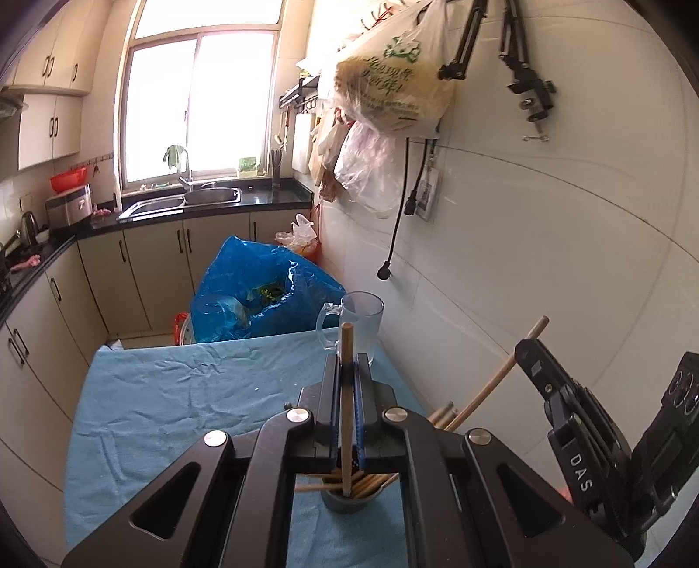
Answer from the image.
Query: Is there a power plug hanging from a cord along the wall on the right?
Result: Yes, a black one
Query: does the camera sit more than 70 centimeters from the white tiled wall at pixel 545,261
Answer yes or no.
Result: No
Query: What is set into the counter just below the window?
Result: A metal sink
Query: What distance separates the surface at 186,252 from the camera?
Result: About 125.7 centimeters
Query: Camera-wise, the blue cloth at pixel 183,414 or the dark cup at pixel 349,502, which is closer?
Result: The dark cup
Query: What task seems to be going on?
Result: The gripper seems to be taking a wooden stick out of a cup or putting it in.
Query: Quick one: depth of the blue plastic bag at pixel 261,292?
Result: About 84.5 centimeters
